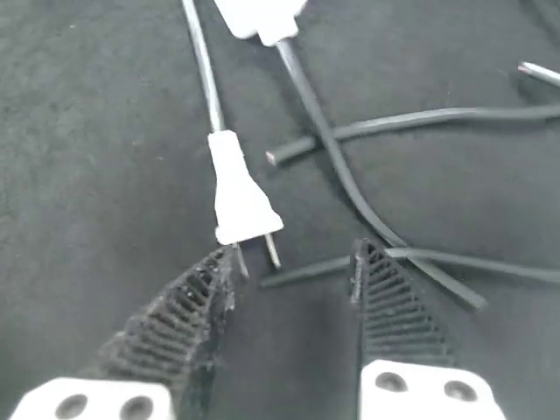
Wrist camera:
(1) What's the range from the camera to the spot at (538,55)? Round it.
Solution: About 0.16 meters.
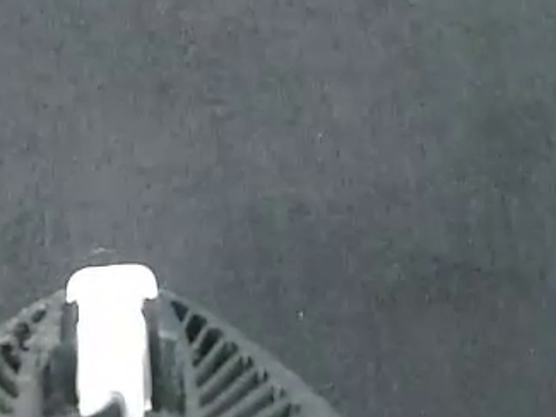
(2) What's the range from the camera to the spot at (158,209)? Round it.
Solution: About 0.20 meters.
